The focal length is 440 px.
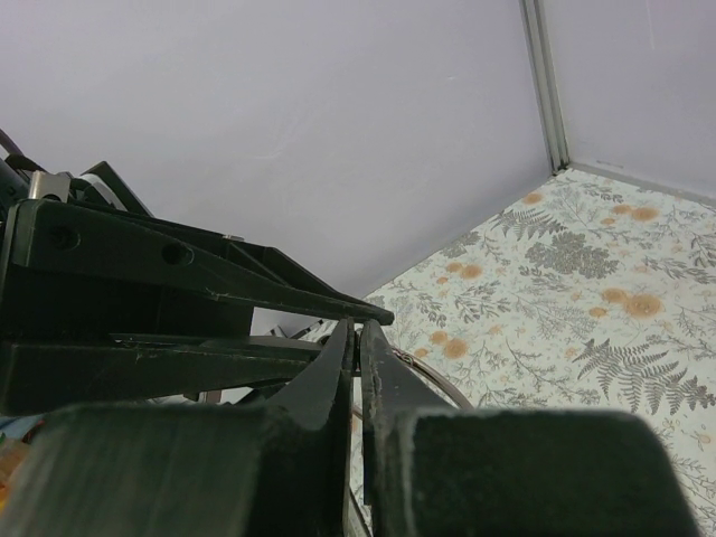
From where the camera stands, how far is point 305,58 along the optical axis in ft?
2.377

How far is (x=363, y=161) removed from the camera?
835 mm

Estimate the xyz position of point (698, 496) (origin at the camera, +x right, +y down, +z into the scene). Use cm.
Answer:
(32.1, 21.2, 41.3)

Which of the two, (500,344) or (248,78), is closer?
(500,344)

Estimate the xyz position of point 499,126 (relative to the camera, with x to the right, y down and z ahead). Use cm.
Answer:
(28.7, -30.6, 90.9)

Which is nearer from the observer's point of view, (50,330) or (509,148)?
(50,330)

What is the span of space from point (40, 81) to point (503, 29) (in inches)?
30.68

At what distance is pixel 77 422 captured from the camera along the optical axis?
3.4 cm

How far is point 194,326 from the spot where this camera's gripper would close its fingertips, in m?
0.072

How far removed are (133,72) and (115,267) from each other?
0.646 m

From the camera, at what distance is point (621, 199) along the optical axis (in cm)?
79.0

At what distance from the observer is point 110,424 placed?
34 mm

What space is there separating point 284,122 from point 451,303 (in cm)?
42.6

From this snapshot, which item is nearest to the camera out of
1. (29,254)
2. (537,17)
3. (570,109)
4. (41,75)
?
(29,254)

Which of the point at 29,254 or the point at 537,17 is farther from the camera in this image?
the point at 537,17

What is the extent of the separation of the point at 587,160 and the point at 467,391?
0.614 m

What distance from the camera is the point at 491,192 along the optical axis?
972mm

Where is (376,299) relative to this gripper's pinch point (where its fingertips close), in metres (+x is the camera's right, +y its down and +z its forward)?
(0.029, 0.031, 0.706)

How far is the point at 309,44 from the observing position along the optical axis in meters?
0.718

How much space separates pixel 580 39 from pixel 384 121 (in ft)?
1.239

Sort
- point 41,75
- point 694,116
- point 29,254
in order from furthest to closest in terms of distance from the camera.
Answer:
point 694,116 > point 41,75 > point 29,254

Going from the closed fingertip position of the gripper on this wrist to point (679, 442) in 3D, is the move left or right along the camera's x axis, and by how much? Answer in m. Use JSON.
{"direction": "right", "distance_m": 0.334}

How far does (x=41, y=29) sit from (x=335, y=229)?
53.5 centimetres

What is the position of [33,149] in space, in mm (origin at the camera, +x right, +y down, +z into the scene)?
(-489, -185, 643)

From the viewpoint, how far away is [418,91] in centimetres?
81.6

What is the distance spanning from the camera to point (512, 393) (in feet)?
1.898

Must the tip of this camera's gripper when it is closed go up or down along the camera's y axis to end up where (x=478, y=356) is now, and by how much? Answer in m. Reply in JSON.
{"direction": "down", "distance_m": 0.104}
